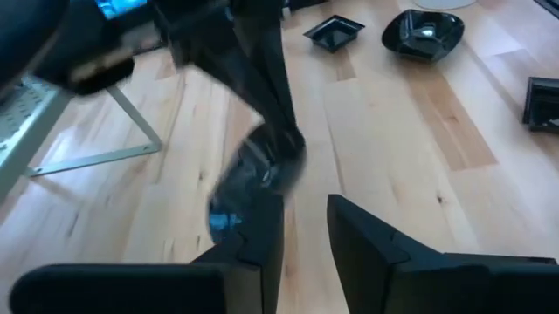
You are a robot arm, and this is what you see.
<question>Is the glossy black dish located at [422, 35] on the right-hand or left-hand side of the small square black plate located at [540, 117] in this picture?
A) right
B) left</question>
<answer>B</answer>
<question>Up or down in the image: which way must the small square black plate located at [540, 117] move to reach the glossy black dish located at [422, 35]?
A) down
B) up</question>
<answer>B</answer>
